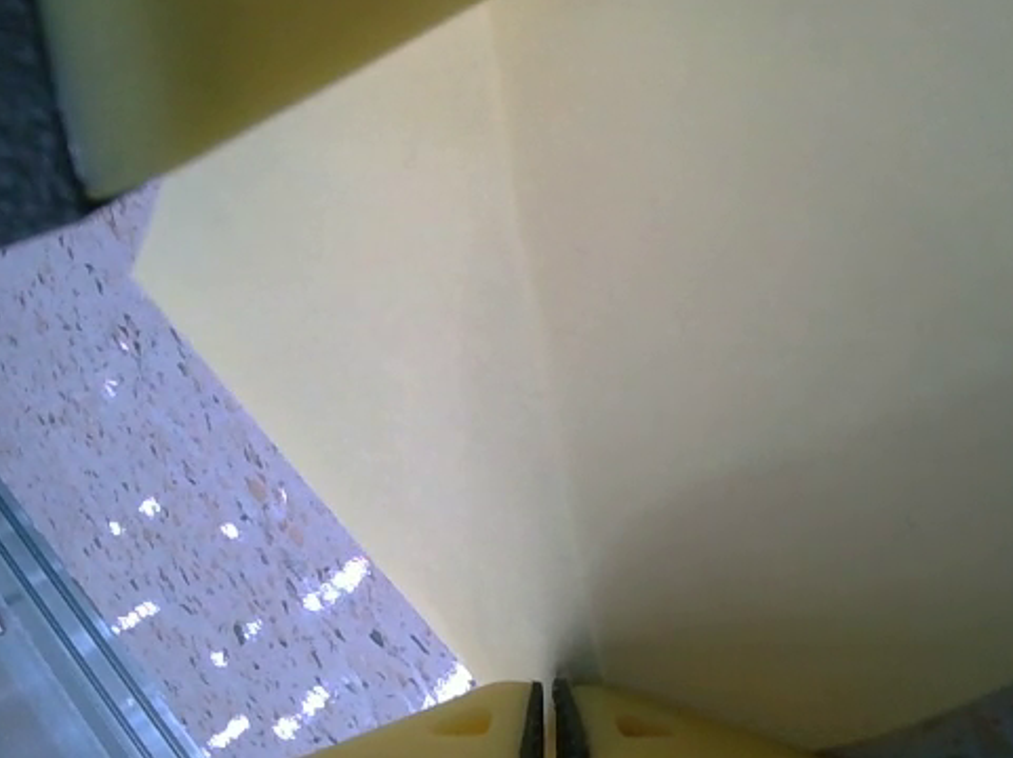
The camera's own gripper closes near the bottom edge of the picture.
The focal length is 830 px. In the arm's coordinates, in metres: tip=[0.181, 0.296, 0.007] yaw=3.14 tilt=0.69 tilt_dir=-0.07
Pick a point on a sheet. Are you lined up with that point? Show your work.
Sheet: pixel (856, 304)
Spot straight below the gripper: (554, 723)
Error right in the picture ≈ 0.027 m
Error up in the picture ≈ 0.053 m
Picture right, in the arm's axes = (cos(yaw), sin(yaw)) = (cos(3.14), sin(3.14)) = (-1.000, 0.002)
Picture up, in the arm's axes = (-sin(yaw), cos(yaw)) = (-0.002, -1.000)
Move = error right × picture right + error up × picture up = 0.027 × (-1.000, 0.002) + 0.053 × (-0.002, -1.000) = (-0.027, -0.053) m
Target = tip + move = (0.181, 0.296) + (-0.027, -0.053) = (0.154, 0.243) m
Distance to move = √((-0.027)² + (-0.053)²) = 0.059 m
Lined up (within 0.02 m)? 0.059 ≥ 0.02, so no
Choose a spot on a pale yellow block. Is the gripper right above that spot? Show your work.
Pale yellow block: pixel (266, 9)
Spot straight below the gripper: (554, 723)
Error right in the picture ≈ 0.008 m, ignoring height (the point only appears left of the landing spot because of the viewpoint)
Error up in the picture ≈ 0.071 m
Picture right, in the arm's axes = (cos(yaw), sin(yaw)) = (cos(3.14), sin(3.14)) = (-1.000, 0.002)
Picture up, in the arm's axes = (-sin(yaw), cos(yaw)) = (-0.002, -1.000)
Move = error right × picture right + error up × picture up = 0.008 × (-1.000, 0.002) + 0.071 × (-0.002, -1.000) = (-0.008, -0.071) m
Target = tip + move = (0.181, 0.296) + (-0.008, -0.071) = (0.173, 0.225) m
Distance to move = √((-0.008)² + (-0.071)²) = 0.071 m
Lined up (within 0.02 m)? 0.071 ≥ 0.02, so no
